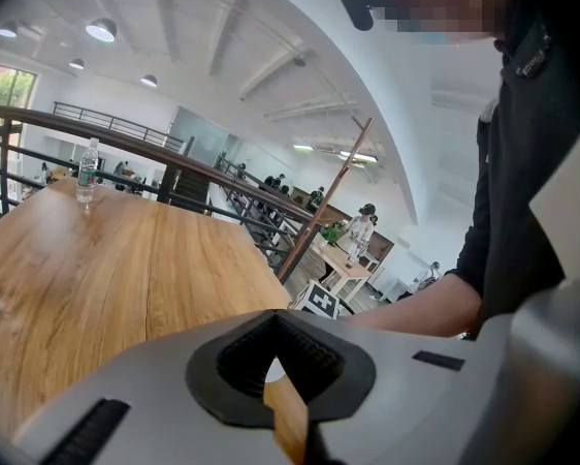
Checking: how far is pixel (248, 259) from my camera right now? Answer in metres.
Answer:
0.650
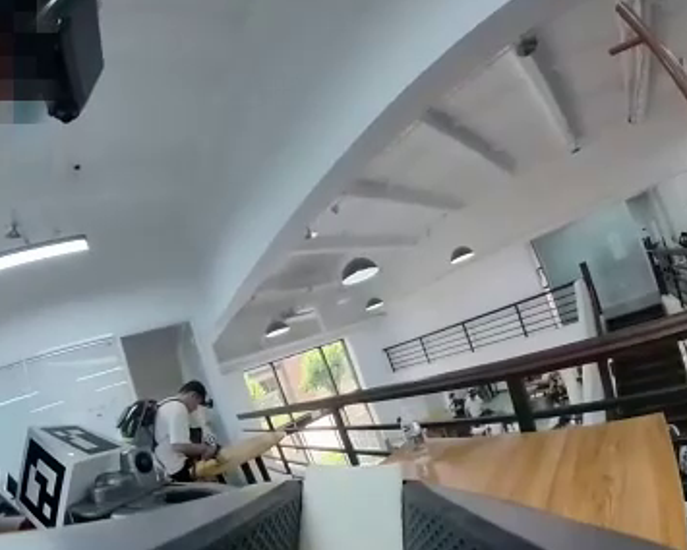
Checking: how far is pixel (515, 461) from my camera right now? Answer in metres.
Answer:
0.654
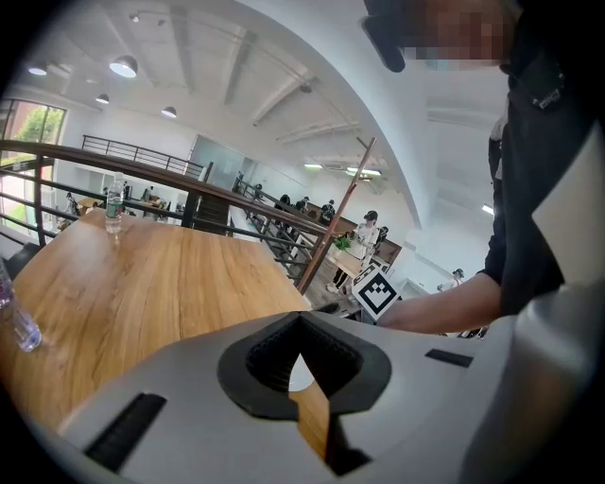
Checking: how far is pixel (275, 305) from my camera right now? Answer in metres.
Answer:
0.493
